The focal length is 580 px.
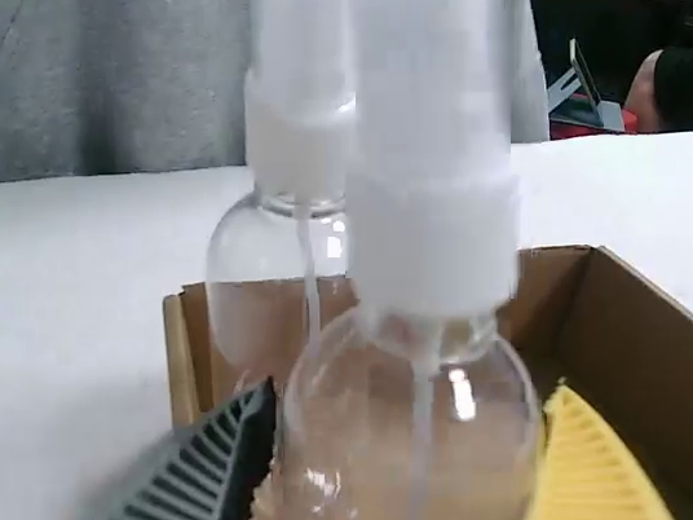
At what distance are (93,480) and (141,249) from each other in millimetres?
137

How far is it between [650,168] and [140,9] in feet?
1.19

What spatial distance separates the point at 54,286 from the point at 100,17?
15.8 centimetres

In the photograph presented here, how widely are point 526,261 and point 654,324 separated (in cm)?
4.5

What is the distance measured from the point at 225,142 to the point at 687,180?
1.063 ft

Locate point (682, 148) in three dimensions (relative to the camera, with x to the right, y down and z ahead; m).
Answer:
(0.269, -0.089, 0.483)

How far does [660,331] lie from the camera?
18.7 cm

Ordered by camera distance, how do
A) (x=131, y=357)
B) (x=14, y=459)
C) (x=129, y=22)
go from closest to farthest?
(x=14, y=459) < (x=131, y=357) < (x=129, y=22)

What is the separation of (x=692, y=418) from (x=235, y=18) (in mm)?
300

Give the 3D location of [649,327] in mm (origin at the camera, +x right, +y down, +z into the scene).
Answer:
(97, 22, 191)

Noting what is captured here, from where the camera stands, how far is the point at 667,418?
7.31 inches

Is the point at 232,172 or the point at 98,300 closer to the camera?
the point at 98,300

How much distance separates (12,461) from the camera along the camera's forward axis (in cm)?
17.6

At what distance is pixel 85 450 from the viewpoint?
182mm

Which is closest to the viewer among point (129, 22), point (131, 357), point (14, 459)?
point (14, 459)

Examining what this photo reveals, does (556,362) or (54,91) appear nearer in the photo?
(556,362)

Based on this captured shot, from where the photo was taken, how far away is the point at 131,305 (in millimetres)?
248

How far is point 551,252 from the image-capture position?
210mm

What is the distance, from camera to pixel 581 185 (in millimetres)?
402

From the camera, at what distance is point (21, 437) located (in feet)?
0.60

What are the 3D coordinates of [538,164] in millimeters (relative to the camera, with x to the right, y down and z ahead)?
(138, -68, 428)

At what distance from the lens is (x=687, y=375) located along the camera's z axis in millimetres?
179
